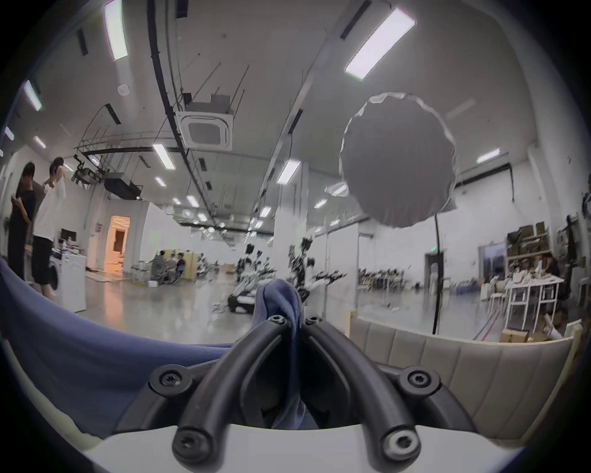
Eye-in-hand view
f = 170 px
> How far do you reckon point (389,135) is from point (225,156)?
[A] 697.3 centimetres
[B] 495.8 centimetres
[A]
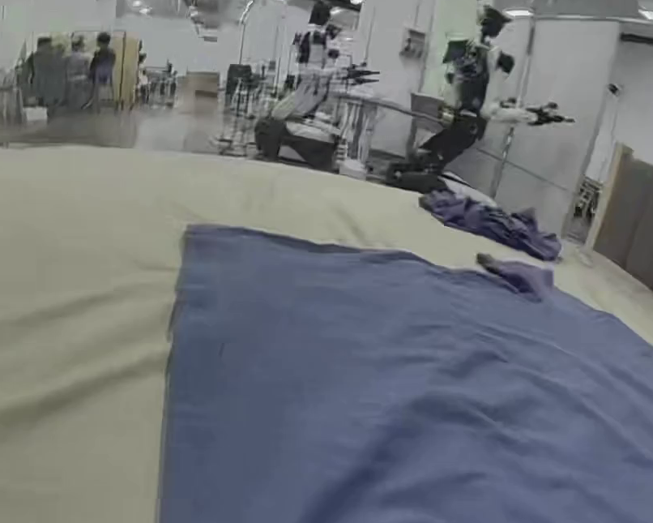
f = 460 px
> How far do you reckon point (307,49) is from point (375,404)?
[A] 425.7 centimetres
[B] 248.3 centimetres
[A]
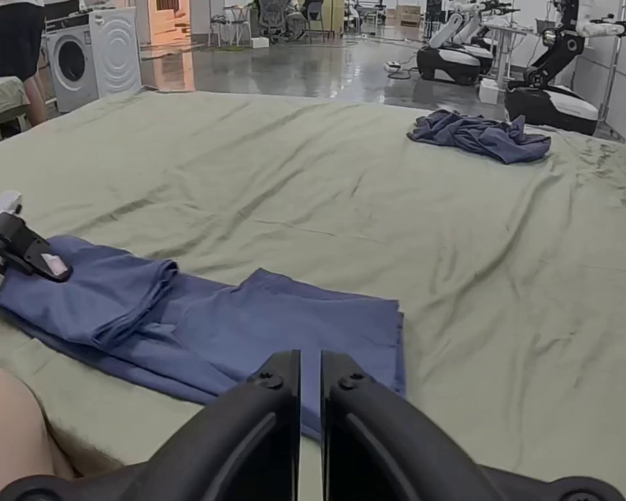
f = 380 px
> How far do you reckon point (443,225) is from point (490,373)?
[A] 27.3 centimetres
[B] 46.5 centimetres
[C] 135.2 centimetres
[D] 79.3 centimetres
[A]
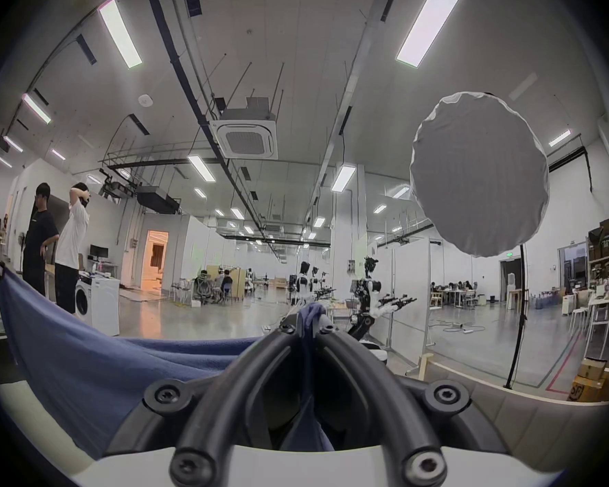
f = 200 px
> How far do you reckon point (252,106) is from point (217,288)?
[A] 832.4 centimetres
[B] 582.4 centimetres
[B]
